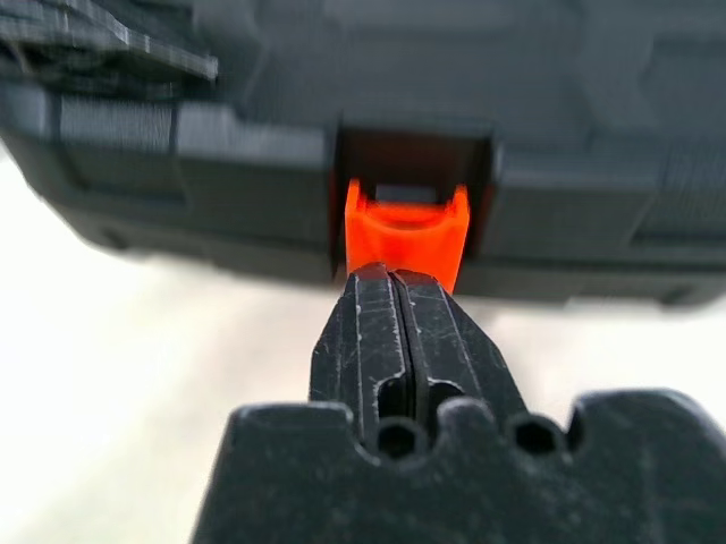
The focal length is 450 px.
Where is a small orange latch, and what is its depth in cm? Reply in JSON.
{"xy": [406, 237], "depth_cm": 10.8}
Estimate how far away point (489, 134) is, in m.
0.099
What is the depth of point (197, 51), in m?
0.106
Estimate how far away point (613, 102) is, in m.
0.101
